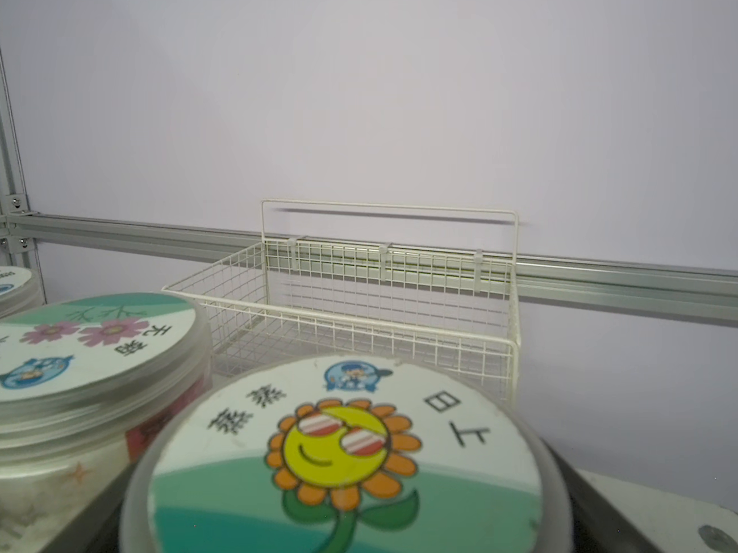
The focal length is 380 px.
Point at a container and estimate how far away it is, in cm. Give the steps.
Position in the image: (342, 471)
Endpoints: (134, 473), (558, 473)
Size in the image = 558 − 134 = 424 px
Real size ≈ 7.9 cm
Distance = focal length × real size / size in the image = 380 × 7.9 / 424 = 7.1 cm
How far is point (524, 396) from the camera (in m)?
0.38
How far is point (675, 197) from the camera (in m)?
0.30
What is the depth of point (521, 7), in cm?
31.1
